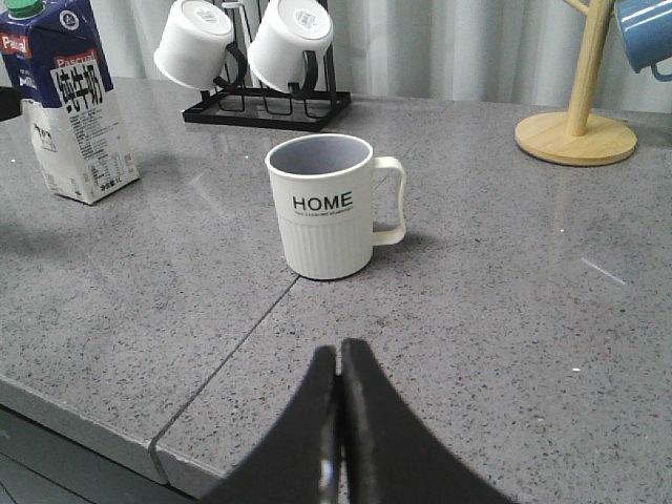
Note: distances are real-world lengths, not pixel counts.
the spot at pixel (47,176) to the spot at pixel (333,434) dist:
58.5 cm
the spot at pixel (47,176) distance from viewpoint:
56.8 cm
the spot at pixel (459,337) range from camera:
35.5 cm
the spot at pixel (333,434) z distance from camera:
8.2 cm
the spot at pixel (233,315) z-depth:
39.4 cm
